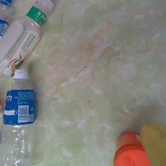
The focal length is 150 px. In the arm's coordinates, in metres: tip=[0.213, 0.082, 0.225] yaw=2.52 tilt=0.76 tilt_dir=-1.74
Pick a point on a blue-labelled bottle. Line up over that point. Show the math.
Blue-labelled bottle: pixel (18, 112)
Where the gripper would land: (108, 115)
Gap right in the picture ≈ -0.158 m
Gap up in the picture ≈ 0.010 m
Picture right, in the arm's axes = (cos(yaw), sin(yaw)) = (cos(2.52), sin(2.52)) = (-0.813, 0.582)
Picture up, in the arm's axes = (-sin(yaw), cos(yaw)) = (-0.582, -0.813)
Move = gap right × picture right + gap up × picture up = -0.158 × (-0.813, 0.582) + 0.010 × (-0.582, -0.813) = (0.123, -0.100) m
Target = tip + move = (0.213, 0.082) + (0.123, -0.100) = (0.336, -0.018) m
Distance to move = √(0.123² + (-0.100)²) = 0.159 m
Already lined up (within 0.02 m)? 0.159 ≥ 0.02, so no
